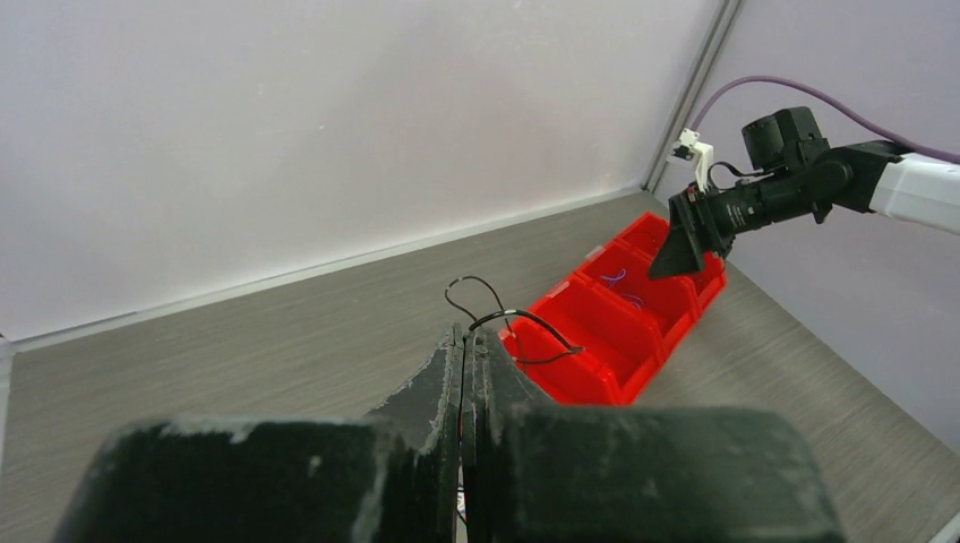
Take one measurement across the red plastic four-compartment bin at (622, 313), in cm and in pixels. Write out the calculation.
True size ≈ 17.8 cm
Edges: (570, 276), (669, 353)
Size in the image = √((669 - 570)² + (353 - 276)²) = 125 px
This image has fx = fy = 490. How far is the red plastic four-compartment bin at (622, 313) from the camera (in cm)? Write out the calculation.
Depth = focal length · true size / size in the image = 490 · 17.8 / 125 = 69.8 cm
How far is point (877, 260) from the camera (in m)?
0.755
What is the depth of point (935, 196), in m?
0.425
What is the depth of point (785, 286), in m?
0.890
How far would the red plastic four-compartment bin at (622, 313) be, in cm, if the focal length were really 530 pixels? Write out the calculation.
Depth = focal length · true size / size in the image = 530 · 17.8 / 125 = 75.5 cm
